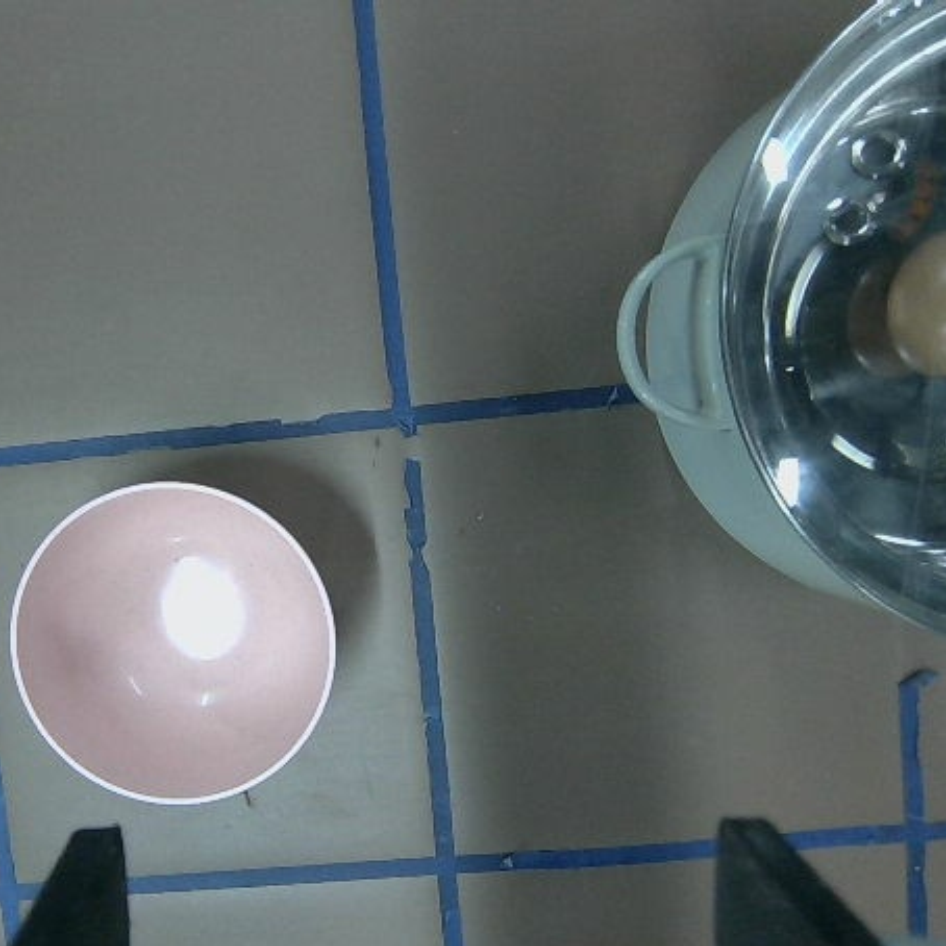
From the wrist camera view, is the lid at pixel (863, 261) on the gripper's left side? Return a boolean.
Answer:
false
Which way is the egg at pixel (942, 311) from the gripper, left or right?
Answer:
right
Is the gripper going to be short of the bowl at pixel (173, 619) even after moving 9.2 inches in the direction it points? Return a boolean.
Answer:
true
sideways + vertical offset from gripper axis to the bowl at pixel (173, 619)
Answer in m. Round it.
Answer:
0.10 meters to the left, then 0.04 meters down
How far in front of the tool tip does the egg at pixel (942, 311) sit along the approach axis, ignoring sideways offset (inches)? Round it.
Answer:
10 inches
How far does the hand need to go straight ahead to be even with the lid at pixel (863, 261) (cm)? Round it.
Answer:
27 centimeters
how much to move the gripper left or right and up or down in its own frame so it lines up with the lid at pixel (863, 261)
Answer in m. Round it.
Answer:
0.21 meters to the right, then 0.13 meters up
